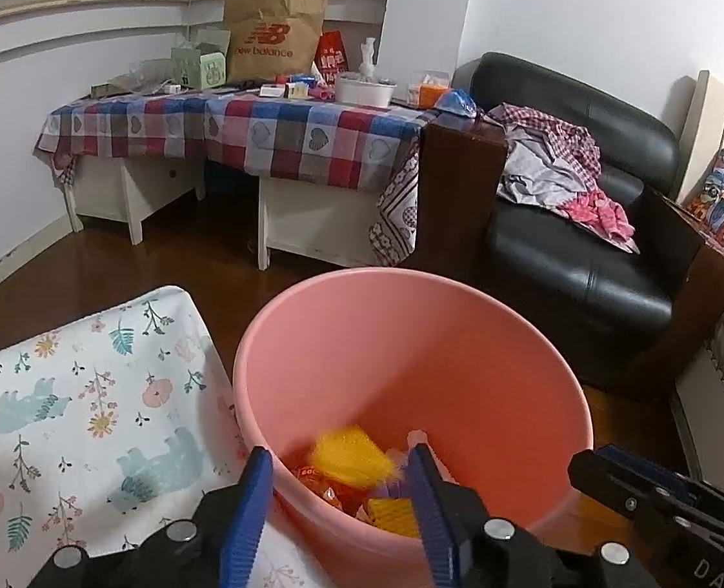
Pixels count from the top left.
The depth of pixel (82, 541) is 13.8cm.
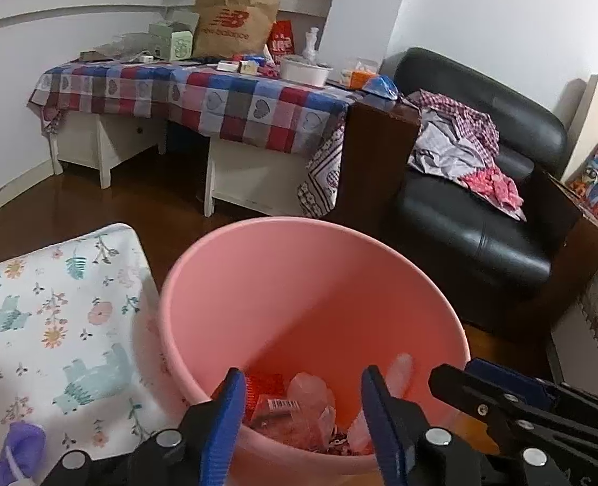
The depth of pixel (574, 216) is 73.5cm.
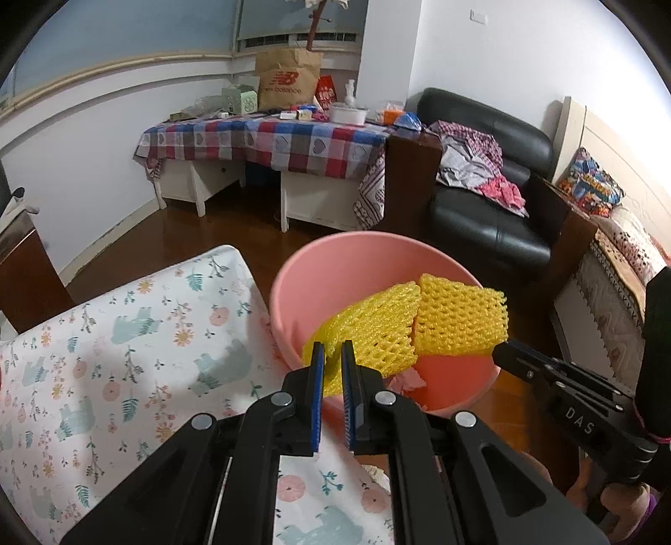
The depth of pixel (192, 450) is 5.1cm.
